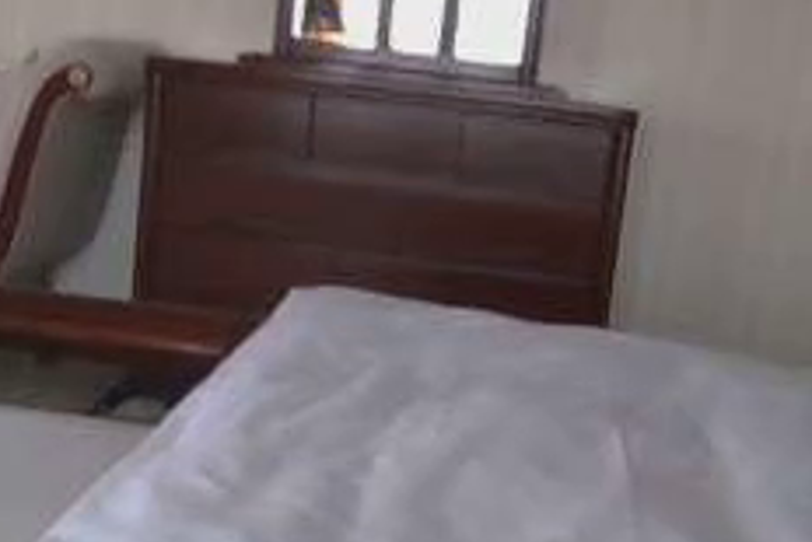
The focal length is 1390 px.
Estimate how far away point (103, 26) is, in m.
3.718
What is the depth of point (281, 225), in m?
3.314
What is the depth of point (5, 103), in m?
3.194
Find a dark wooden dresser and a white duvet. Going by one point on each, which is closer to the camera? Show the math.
Dark wooden dresser: at (432, 190), depth ~ 328.0 cm
White duvet: at (425, 526), depth ~ 102.2 cm
Compare the depths: 102.2 < 328.0
Answer: white duvet
